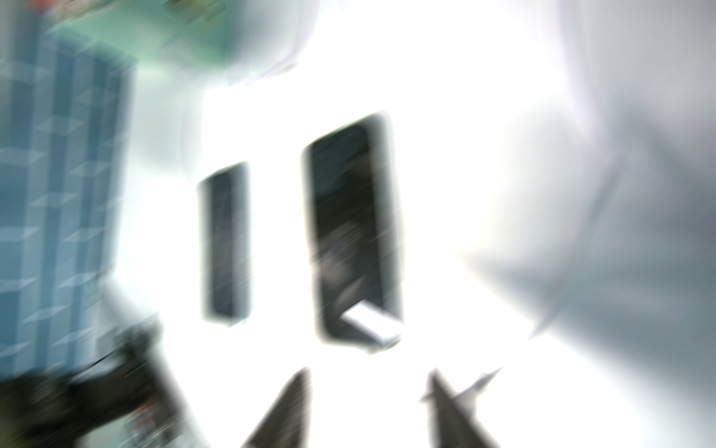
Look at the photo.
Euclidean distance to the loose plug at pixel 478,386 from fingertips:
84 millimetres
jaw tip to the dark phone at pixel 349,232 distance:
99 millimetres
